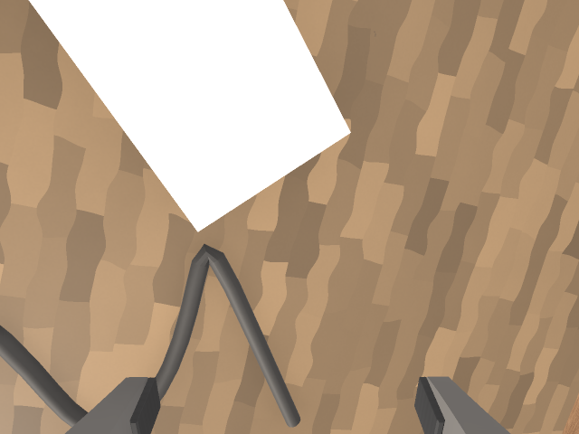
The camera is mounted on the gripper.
the block at (204, 90) depth estimate (m) = 0.092
less depth (the spot at (525, 183) vs the spot at (26, 45)) = spot at (26, 45)
3D dist the block at (204, 90) to the spot at (522, 210) (m) = 0.136
range to the spot at (569, 342) (m) = 0.180
spatial distance the spot at (185, 140) to the spot at (569, 342) (m) = 0.198
camera range to the spot at (500, 259) (m) = 0.158
viewer distance to the spot at (522, 210) (m) = 0.155
